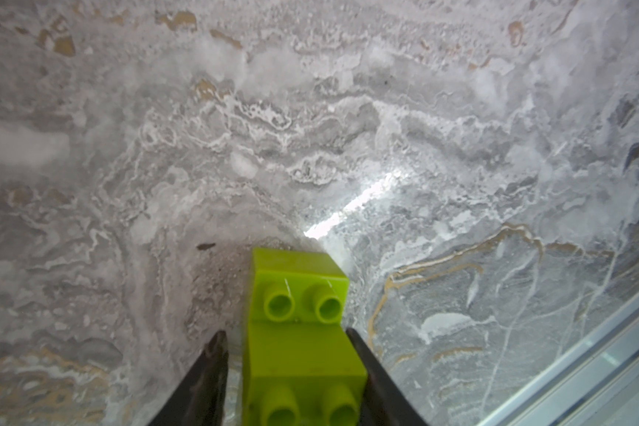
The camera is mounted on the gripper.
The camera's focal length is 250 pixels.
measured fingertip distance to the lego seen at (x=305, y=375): 1.3 inches
